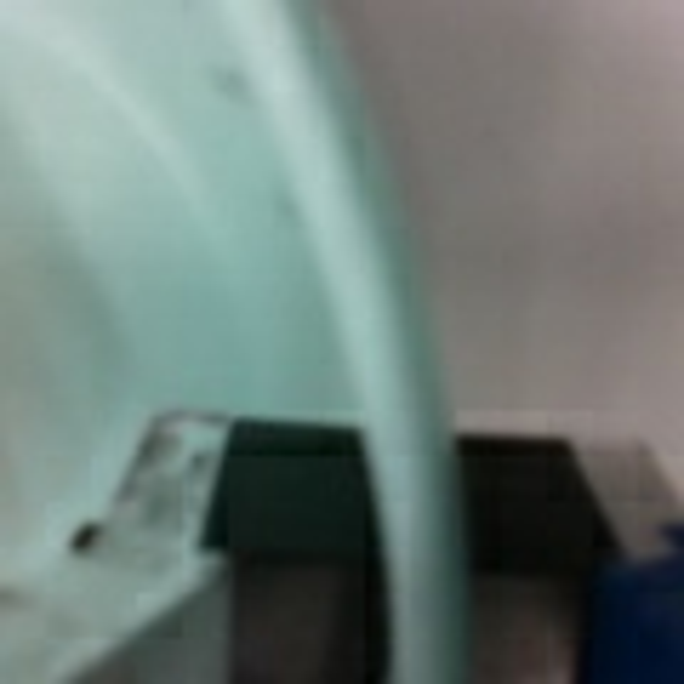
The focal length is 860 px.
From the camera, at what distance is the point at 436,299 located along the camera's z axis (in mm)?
178

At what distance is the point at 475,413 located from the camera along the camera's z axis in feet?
0.599

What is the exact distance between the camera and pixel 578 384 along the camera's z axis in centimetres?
18.2

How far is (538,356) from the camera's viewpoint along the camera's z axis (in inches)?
7.09

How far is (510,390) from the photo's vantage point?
0.181 m

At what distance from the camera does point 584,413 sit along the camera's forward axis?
0.183 meters

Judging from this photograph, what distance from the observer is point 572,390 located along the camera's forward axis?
182 mm

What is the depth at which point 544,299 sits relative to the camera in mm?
178
